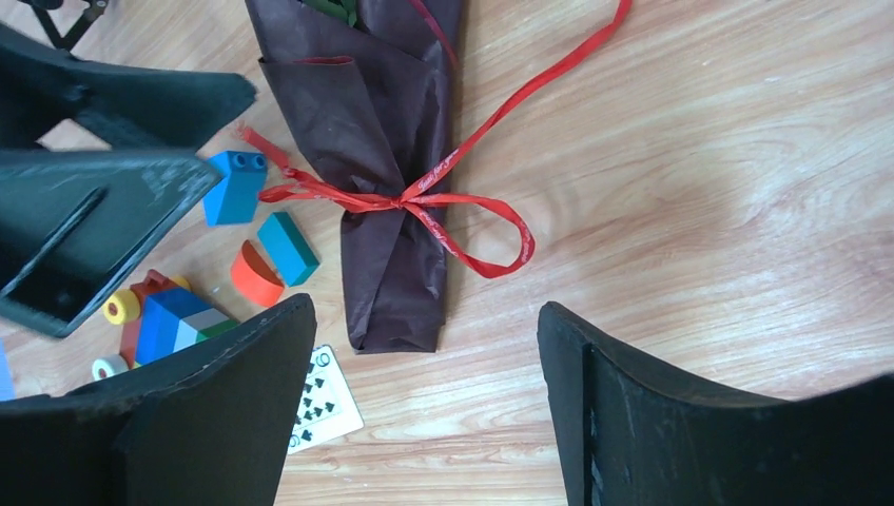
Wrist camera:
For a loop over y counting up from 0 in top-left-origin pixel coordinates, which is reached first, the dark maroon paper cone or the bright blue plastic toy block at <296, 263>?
the dark maroon paper cone
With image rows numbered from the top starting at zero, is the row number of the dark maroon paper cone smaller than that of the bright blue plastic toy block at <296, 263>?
yes
